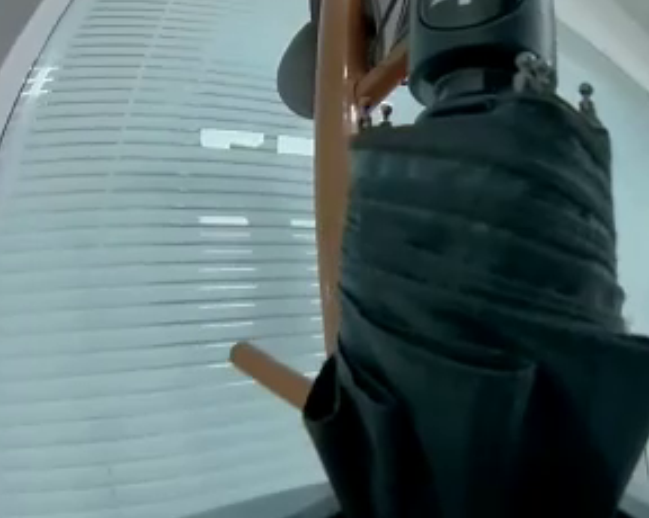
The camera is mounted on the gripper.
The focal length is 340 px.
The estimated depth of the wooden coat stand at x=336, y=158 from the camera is 175 mm.
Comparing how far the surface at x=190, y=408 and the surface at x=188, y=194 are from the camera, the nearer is the surface at x=190, y=408.
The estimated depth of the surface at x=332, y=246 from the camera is 161 mm.
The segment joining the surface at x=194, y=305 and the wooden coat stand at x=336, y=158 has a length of 276 mm.
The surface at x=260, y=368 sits 205 mm from the camera.
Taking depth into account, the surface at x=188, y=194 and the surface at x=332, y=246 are 322 mm apart.
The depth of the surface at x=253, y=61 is 519 mm.
